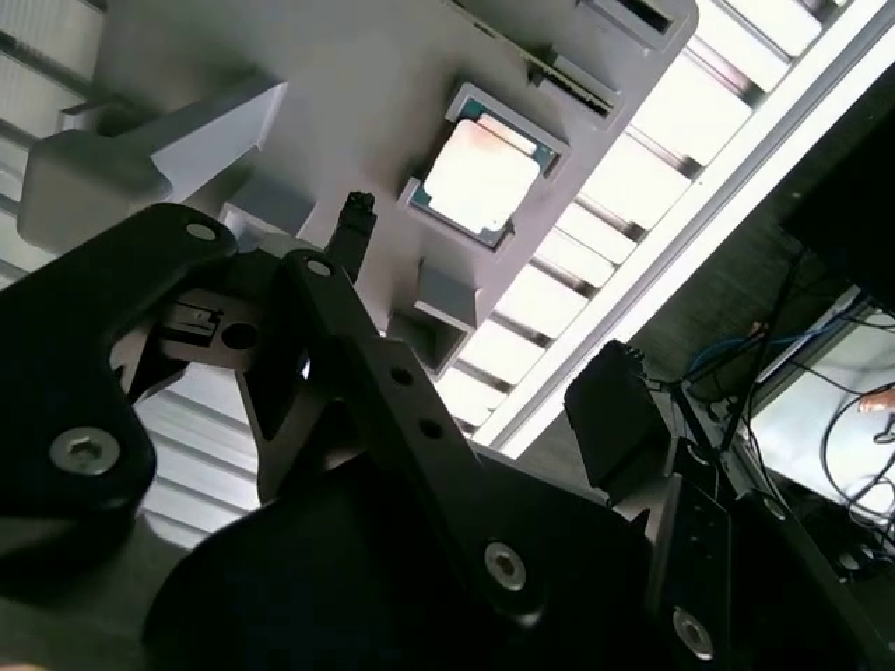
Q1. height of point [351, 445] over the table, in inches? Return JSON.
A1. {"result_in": 8.0}

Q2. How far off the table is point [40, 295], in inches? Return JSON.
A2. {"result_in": 8.0}

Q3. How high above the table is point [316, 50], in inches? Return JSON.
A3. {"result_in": 0.0}

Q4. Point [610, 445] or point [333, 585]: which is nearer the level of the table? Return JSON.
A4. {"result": "point [610, 445]"}

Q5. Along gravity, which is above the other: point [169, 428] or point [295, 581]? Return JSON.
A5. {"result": "point [295, 581]"}

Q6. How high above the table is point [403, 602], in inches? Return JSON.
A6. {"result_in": 9.1}

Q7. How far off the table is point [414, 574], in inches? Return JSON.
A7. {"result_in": 9.0}

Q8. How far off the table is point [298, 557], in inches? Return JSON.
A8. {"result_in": 9.0}

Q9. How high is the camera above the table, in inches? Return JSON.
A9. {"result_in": 10.5}

